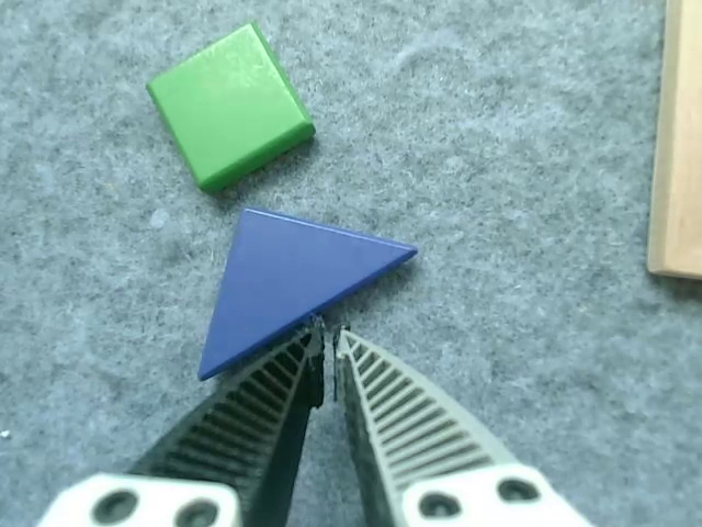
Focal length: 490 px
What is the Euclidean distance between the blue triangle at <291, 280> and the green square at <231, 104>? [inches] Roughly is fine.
Best guess: 2 in.
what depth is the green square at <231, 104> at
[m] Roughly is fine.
0.13 m or so.
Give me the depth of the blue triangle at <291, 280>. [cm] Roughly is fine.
That's 13 cm.
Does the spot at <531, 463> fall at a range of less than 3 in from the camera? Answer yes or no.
no
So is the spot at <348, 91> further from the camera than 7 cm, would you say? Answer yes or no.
yes
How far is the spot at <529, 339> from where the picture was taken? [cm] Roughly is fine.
Its depth is about 13 cm.
